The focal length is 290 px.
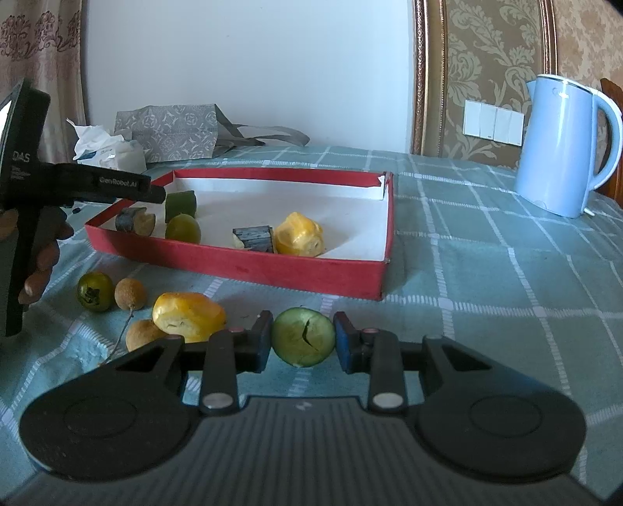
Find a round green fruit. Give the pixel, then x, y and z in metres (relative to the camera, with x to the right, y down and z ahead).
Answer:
(303, 341), at (0.000, 0.042, 0.123)

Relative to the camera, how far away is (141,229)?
0.268 metres

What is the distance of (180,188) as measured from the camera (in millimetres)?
414

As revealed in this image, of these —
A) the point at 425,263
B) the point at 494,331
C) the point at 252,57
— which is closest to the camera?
the point at 494,331

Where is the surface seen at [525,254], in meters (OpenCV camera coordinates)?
(0.244, 0.009, 0.249)

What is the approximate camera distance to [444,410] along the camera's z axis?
0.049 metres

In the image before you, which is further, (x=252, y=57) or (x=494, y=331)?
(x=252, y=57)

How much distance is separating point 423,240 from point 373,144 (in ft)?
1.866

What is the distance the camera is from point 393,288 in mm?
217

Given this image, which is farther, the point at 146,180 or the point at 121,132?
the point at 121,132

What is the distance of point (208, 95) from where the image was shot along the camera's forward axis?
798 millimetres

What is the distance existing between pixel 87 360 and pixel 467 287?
29.8cm

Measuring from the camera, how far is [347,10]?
0.587m

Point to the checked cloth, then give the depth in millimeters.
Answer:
(487, 280), 219 millimeters

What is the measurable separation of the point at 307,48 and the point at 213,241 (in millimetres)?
677

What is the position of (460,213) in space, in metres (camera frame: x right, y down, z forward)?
(0.204, -0.044, 0.336)

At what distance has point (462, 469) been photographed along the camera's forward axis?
33 mm

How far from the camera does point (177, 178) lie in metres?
0.412

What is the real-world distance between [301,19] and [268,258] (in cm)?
76.8
